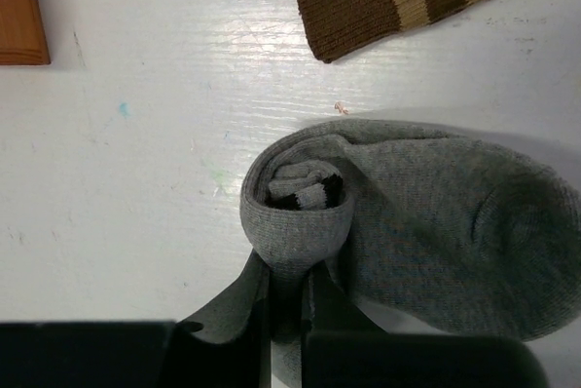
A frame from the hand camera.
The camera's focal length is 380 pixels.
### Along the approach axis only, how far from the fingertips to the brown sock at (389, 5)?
1.7 in

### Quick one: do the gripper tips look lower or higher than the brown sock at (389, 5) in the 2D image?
Lower

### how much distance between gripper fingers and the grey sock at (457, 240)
2.4 in

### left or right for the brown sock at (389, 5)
Right

